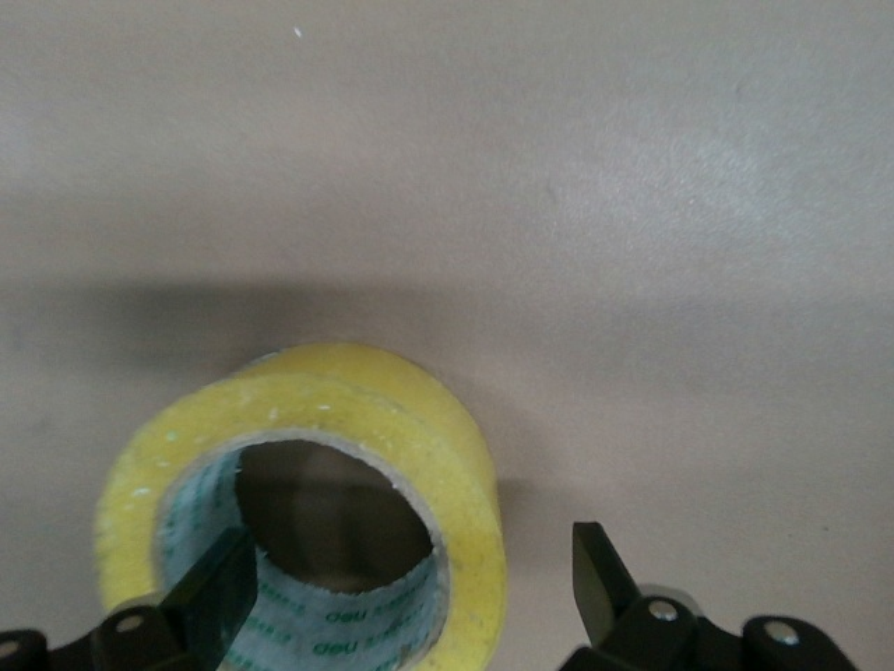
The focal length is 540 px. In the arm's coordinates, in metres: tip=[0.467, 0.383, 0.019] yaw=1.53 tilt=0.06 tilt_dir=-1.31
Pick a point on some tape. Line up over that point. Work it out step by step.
Tape: at (358, 401)
Where the gripper would land: (421, 506)
Error right in the image ≈ -0.010 m
Error up in the image ≈ 0.048 m
Image right, in the arm's axes = (cos(yaw), sin(yaw)) = (cos(1.53), sin(1.53)) = (0.041, 0.999)
Image up, in the arm's axes = (-sin(yaw), cos(yaw)) = (-0.999, 0.041)
Move = error right × image right + error up × image up = -0.010 × (0.041, 0.999) + 0.048 × (-0.999, 0.041) = (-0.048, -0.008) m
New position = tip + move = (0.467, 0.383) + (-0.048, -0.008) = (0.419, 0.375) m
Length of the move = √((-0.048)² + (-0.008)²) = 0.049 m
Lined up already (within 0.02 m)? 0.049 ≥ 0.02, so no
